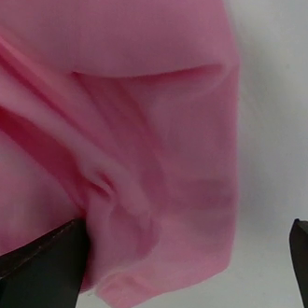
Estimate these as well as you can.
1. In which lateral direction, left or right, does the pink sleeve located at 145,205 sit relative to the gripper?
left
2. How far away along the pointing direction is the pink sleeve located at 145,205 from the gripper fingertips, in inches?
0.8 in
